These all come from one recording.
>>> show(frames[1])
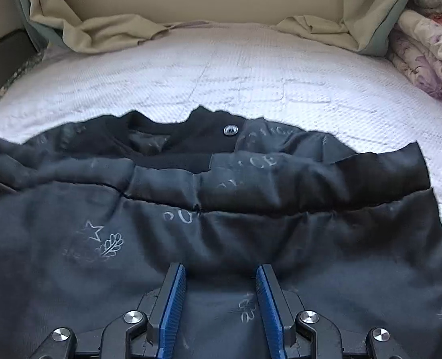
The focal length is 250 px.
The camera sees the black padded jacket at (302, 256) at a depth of 0.113 meters.
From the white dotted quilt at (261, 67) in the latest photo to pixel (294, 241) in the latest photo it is 0.406 meters.
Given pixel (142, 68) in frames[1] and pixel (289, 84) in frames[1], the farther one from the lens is pixel (142, 68) in frames[1].
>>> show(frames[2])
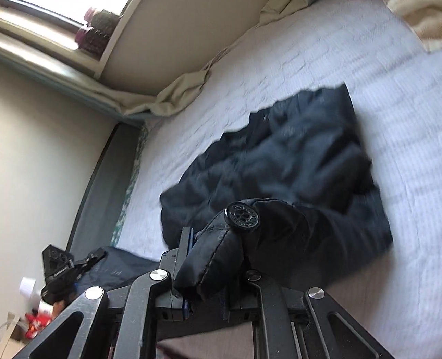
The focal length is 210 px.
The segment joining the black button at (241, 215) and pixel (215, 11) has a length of 1.022 meters.
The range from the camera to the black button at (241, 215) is 0.090 meters.
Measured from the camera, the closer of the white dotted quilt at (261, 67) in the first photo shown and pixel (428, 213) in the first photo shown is pixel (428, 213) in the first photo shown.
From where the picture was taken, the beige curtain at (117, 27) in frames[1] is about 0.662 meters away.
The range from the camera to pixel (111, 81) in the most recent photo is 1.076 meters.
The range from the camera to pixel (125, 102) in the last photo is 1.071 meters.
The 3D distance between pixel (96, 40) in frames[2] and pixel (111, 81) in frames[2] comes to 0.298 meters.
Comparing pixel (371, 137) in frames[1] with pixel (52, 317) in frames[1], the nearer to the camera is pixel (52, 317) in frames[1].
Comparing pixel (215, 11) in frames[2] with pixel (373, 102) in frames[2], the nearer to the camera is pixel (373, 102) in frames[2].
